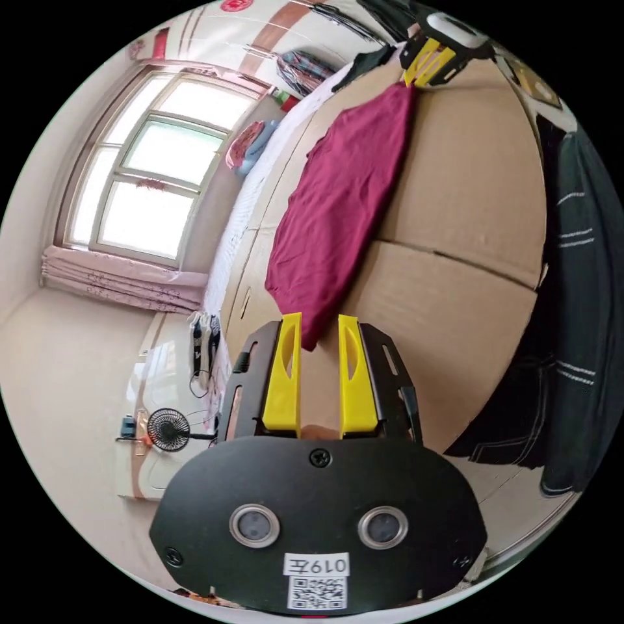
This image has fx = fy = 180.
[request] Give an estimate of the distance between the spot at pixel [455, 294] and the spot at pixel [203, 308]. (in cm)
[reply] It's about 370 centimetres.
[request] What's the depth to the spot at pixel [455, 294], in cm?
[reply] About 23 centimetres.
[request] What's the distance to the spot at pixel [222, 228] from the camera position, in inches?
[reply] Looks like 135 inches.
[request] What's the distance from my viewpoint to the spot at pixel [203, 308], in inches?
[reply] Roughly 121 inches.
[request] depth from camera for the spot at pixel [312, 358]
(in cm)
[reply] The spot at pixel [312, 358] sits about 46 centimetres away.
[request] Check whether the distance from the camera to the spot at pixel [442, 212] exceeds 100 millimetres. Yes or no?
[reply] yes
